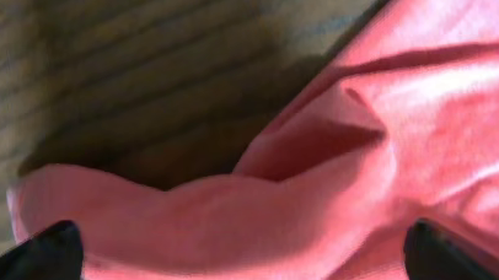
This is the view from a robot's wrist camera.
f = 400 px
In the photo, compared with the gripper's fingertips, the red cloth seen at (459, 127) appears higher.
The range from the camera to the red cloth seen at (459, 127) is 14.3 cm.
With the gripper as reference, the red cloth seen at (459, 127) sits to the right.
